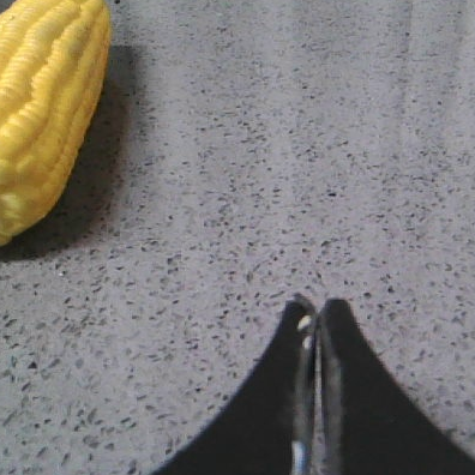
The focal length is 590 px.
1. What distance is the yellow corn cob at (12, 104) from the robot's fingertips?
123 mm
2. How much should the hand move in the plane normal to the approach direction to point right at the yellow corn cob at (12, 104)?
91 mm to the left; 30 mm up
